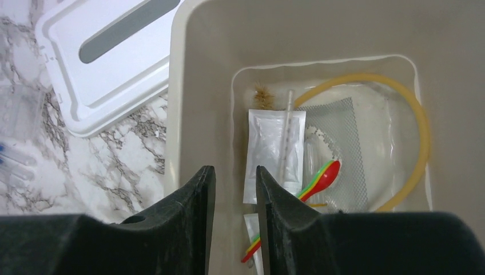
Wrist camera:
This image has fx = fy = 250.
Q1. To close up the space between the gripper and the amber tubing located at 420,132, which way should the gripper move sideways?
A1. right

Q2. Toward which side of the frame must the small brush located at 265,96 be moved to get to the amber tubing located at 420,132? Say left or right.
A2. right

